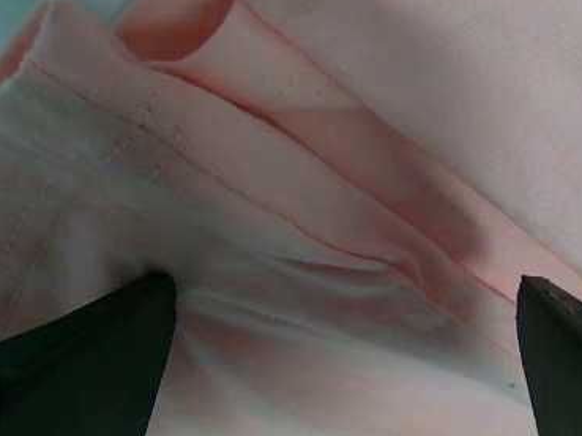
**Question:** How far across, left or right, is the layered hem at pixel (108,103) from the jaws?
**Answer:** Left: 4.1 centimeters

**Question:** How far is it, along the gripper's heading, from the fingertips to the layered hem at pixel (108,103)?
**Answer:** 0.5 centimeters

